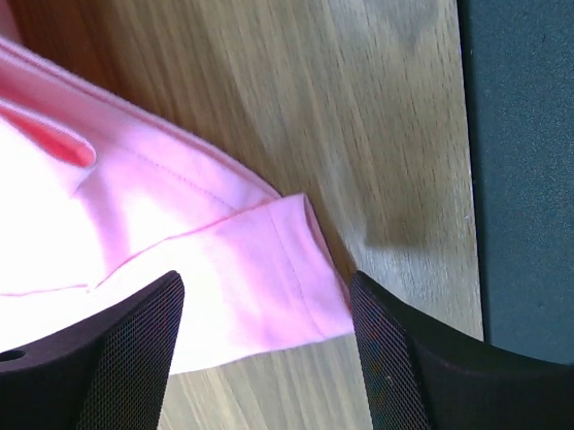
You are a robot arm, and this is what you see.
Q: What is the forward (approach-axis) distance from the jaw tips to the pink cloth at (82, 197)? No need to be exact.
A: 5 centimetres
Q: Am I to the right of the pink cloth, meaning I should slide left? Answer yes or no.
A: Yes
